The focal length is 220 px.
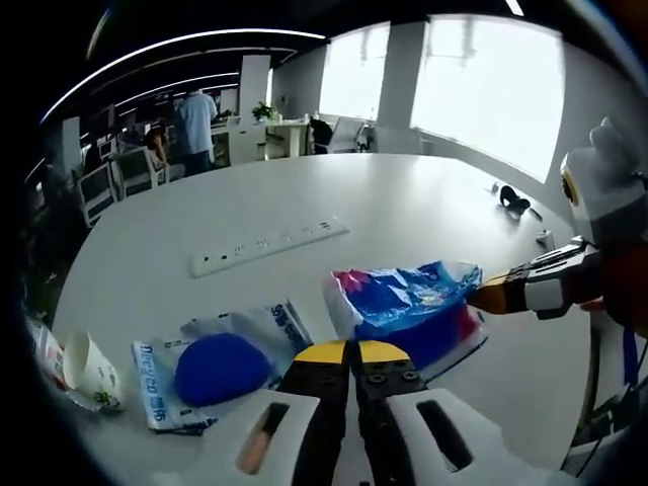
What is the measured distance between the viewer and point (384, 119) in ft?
8.600

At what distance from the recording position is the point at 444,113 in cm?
190.6

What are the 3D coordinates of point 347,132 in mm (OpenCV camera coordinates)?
(43, -1304, 2134)

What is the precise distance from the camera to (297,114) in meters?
4.414

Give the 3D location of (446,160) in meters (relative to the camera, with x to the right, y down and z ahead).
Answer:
(0.751, -0.654, 1.353)

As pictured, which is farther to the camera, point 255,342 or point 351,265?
point 351,265

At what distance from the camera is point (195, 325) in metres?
0.192

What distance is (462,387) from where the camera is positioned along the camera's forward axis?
0.178 metres

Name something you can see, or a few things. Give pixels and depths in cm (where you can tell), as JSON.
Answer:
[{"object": "power strip", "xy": [268, 245], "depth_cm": 35.0}, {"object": "paper cup", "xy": [86, 359]}, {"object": "blue tissue pack", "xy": [405, 304], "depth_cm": 15.5}]

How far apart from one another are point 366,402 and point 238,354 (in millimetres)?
173

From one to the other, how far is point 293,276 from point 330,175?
47.2cm

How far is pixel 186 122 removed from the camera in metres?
1.459

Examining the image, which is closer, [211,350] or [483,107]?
[211,350]

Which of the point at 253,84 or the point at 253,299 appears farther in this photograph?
the point at 253,84

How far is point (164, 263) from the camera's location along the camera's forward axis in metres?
0.276

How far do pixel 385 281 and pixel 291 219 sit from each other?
30.2 centimetres

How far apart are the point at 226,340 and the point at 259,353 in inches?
1.61

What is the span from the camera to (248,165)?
0.728 metres
